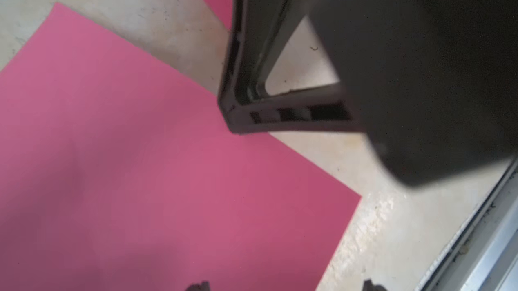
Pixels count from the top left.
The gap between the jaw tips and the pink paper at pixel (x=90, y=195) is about 4 inches.
